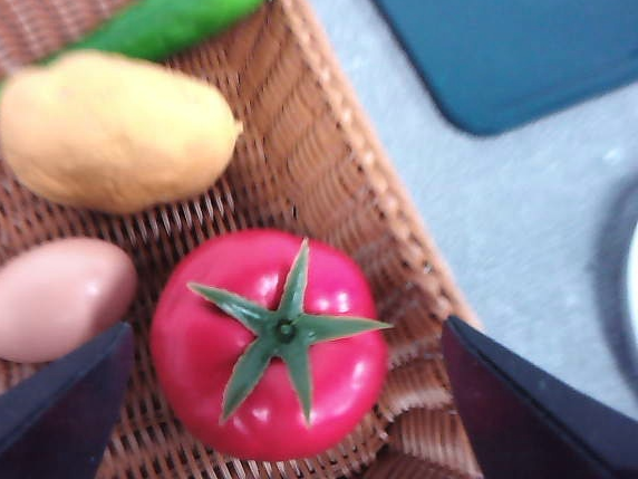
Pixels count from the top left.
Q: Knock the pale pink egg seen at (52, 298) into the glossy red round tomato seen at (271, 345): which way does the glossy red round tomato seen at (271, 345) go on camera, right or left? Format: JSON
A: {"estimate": "right"}
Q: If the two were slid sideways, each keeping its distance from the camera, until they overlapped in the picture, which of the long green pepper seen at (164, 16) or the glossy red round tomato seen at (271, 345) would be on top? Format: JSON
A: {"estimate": "the glossy red round tomato"}
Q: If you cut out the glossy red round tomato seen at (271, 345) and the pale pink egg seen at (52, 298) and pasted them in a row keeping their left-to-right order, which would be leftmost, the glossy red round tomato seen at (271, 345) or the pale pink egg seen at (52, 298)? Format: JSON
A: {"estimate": "the pale pink egg"}
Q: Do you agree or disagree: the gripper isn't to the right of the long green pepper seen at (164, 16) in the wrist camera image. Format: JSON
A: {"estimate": "disagree"}
